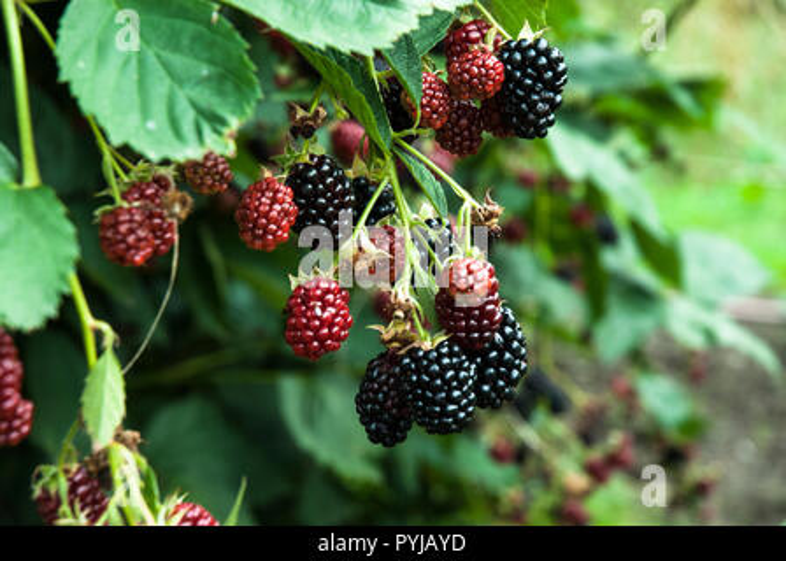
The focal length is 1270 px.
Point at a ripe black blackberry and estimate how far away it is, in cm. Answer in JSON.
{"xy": [532, 85], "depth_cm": 31.1}
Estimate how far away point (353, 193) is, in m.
0.319
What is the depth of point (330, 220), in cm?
31.4
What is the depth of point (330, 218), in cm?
31.3
